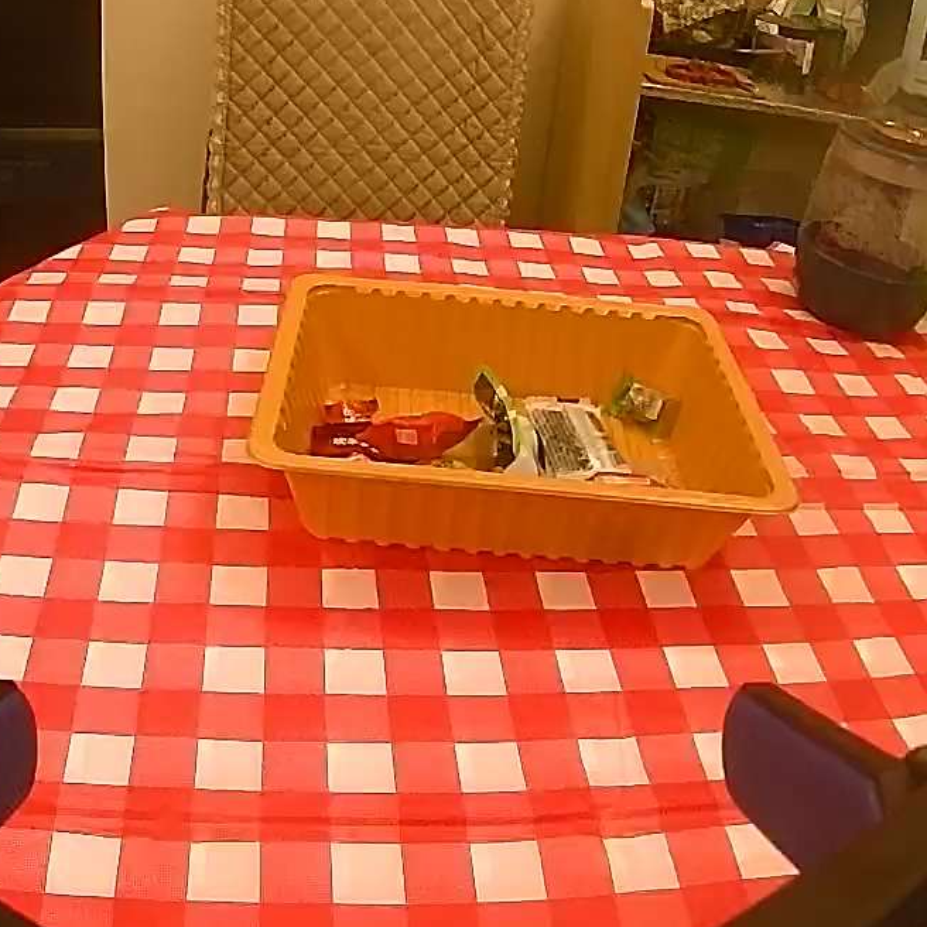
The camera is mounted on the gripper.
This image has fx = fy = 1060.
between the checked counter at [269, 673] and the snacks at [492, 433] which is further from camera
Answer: The snacks.
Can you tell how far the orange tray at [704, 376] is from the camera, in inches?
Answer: 25 in.
